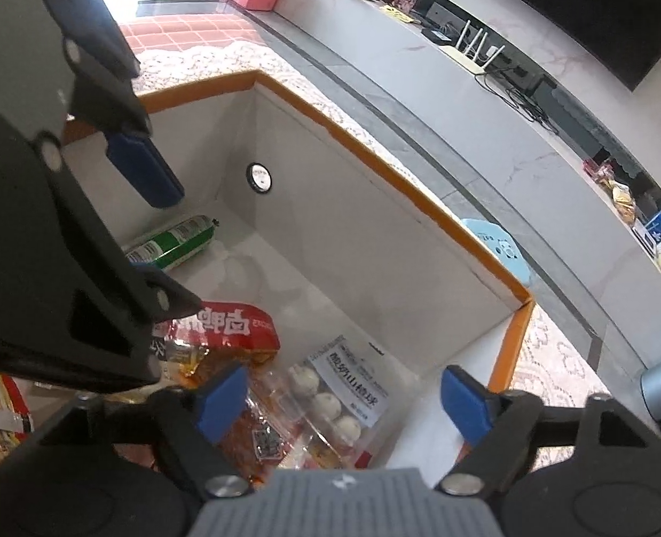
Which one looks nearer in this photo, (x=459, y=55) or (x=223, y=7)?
(x=459, y=55)

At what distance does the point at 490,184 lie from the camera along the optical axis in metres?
1.520

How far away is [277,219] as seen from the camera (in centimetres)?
28.0

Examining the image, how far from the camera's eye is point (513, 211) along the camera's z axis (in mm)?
1476

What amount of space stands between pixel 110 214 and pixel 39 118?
154 millimetres

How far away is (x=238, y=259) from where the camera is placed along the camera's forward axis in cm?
28.0

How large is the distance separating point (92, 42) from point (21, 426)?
15.8 cm

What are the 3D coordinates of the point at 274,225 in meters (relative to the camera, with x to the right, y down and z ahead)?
(-0.040, -0.031, 0.285)

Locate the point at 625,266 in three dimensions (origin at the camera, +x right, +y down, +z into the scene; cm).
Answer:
(113.6, -1.5, 124.0)

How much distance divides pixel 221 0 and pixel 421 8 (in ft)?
3.396

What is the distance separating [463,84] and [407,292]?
1476 millimetres

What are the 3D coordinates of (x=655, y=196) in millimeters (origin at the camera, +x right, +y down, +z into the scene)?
(1387, -319, 1277)

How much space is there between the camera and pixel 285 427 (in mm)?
195

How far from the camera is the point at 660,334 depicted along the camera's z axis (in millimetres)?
1195

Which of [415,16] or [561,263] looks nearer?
[561,263]

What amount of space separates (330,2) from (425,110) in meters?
0.738

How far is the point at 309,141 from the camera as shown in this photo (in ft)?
0.764

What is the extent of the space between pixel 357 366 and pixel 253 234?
12.8 cm

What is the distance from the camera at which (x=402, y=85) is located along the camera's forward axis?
1.592 m

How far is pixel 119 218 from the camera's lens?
0.721 feet

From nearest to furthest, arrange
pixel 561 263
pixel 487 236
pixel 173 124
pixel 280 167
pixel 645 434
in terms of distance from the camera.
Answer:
pixel 645 434
pixel 173 124
pixel 280 167
pixel 487 236
pixel 561 263

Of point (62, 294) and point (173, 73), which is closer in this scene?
point (62, 294)

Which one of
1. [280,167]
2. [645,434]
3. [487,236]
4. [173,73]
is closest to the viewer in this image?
[645,434]
